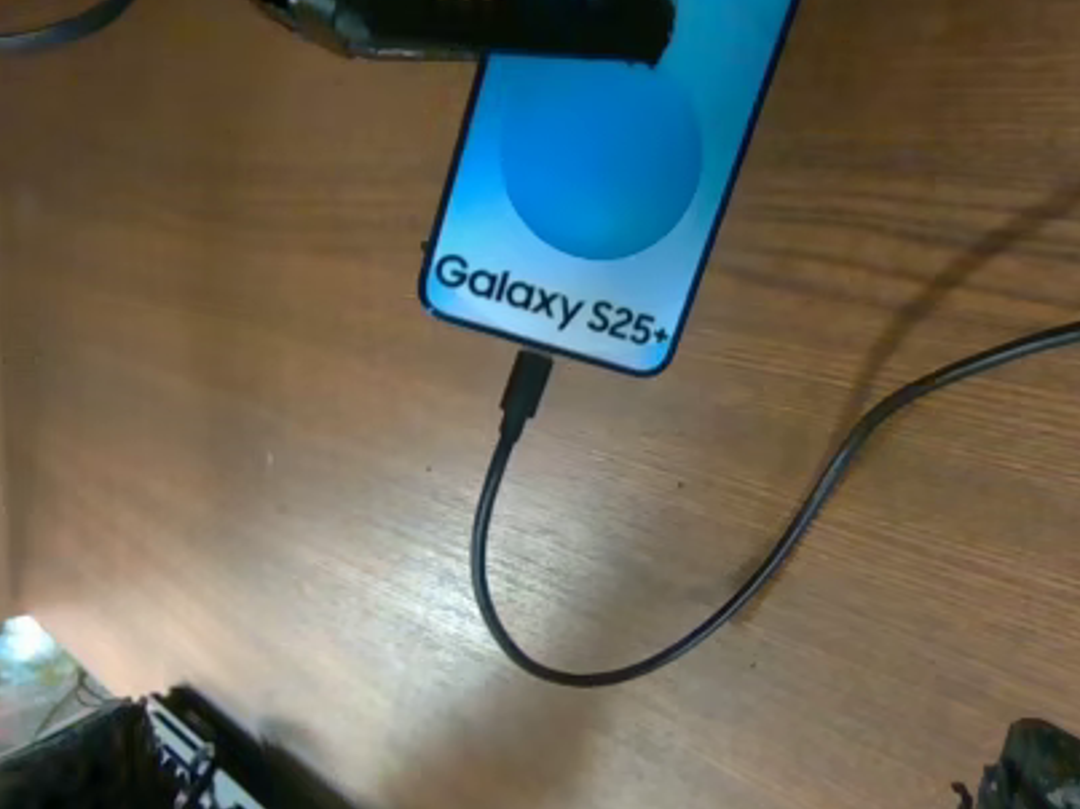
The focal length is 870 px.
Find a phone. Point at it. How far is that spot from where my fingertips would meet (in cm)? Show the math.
Where the fingertips would meet: pixel (582, 756), depth ≈ 9.5 cm
Phone: pixel (601, 148), depth ≈ 23.2 cm
Forward = object depth − fingertip depth = 23.2 − 9.5 = 13.7 cm
Right of the fingertips ≈ 0.5 cm
Down from the fingertips ≈ -11.2 cm
Straight-line distance = √(forward² + right² + down²) = √(13.7² + 0.5² + (-11.2)²) = 17.7 cm
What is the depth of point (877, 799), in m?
0.28
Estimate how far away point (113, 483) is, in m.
0.64
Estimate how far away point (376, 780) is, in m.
0.46
